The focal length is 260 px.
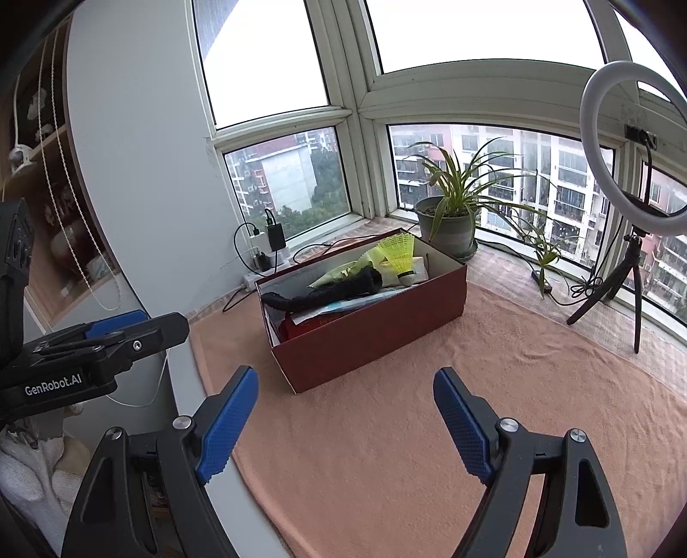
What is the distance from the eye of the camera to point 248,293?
0.618 m

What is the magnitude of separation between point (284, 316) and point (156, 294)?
1.157 feet

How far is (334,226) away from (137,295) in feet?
1.954

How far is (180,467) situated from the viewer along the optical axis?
0.054 metres

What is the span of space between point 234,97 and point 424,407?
2.544ft

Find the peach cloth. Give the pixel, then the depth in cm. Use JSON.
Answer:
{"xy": [387, 451], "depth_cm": 27.8}

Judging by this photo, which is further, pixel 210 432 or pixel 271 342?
pixel 271 342

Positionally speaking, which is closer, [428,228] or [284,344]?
[284,344]

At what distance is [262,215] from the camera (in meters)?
0.669

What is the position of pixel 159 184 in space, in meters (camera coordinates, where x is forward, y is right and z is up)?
(0.426, -0.397, 0.243)

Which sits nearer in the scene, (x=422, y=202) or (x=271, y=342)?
(x=271, y=342)

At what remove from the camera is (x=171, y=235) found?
489mm

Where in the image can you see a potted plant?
[451,215]

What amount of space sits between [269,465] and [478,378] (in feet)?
1.001

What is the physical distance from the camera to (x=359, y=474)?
0.260m

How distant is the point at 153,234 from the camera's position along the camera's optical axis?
460 millimetres

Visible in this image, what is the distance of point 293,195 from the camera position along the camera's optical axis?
72.3 cm

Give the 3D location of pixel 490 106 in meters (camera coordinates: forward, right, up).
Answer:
(0.371, 0.298, 0.391)

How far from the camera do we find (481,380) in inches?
12.75
